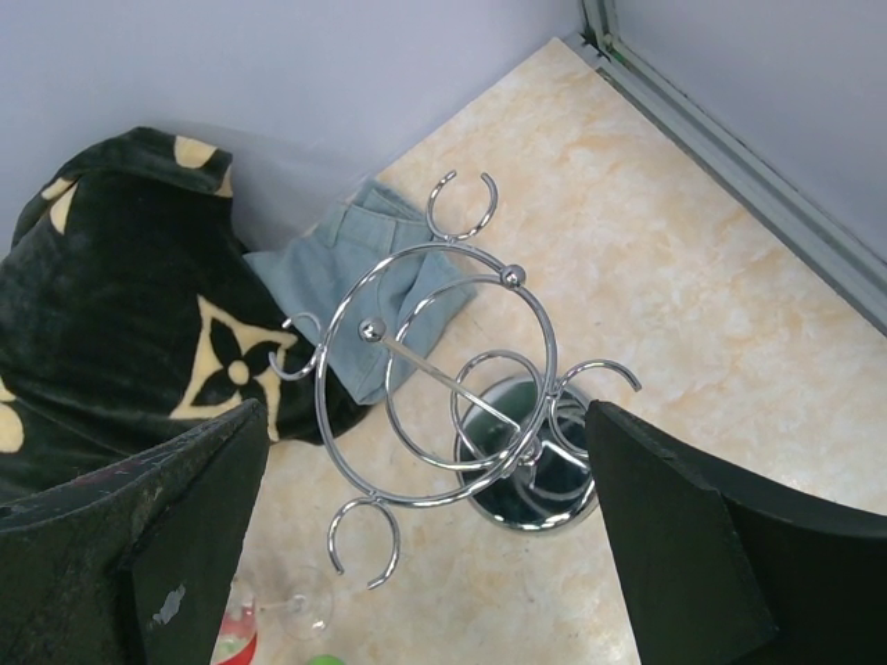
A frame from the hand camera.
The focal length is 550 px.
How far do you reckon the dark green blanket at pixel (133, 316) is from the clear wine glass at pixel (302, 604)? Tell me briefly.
Somewhere around 33.1 cm.
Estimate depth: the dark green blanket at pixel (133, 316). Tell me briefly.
Roughly 50.5 cm.
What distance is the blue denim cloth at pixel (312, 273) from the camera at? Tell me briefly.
Somewhere near 62.5 cm.
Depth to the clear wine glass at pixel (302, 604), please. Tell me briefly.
Somewhere near 55.3 cm.
